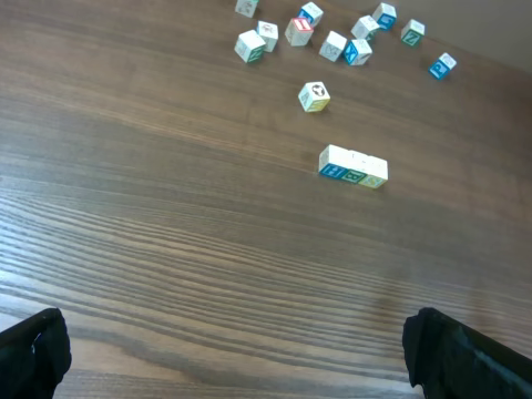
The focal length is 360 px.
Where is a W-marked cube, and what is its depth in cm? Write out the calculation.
Location: (314, 95)
Opposite edges: (307, 83), (320, 110)
Size in the image = √((320 - 307)² + (110 - 83)²) = 30 px
Real size ≈ 4.3 cm
Depth = focal length · real size / size in the image = 360 · 4.3 / 30 = 51.6 cm
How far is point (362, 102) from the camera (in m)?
0.575
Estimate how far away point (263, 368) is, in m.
0.371
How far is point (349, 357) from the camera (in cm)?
40.0
